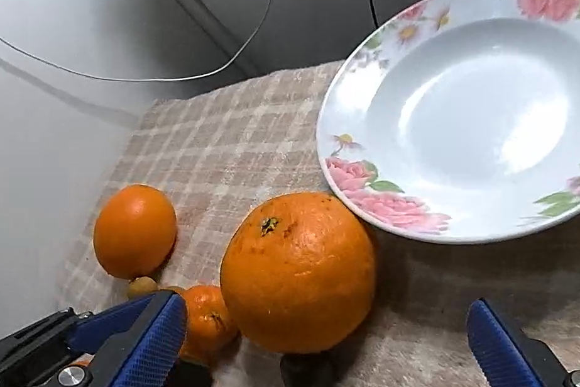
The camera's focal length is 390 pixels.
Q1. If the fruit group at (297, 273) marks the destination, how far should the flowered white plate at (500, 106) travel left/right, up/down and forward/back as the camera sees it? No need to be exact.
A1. 10 centimeters to the left, 8 centimeters down, 4 centimeters back

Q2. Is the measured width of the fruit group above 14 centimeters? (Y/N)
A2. N

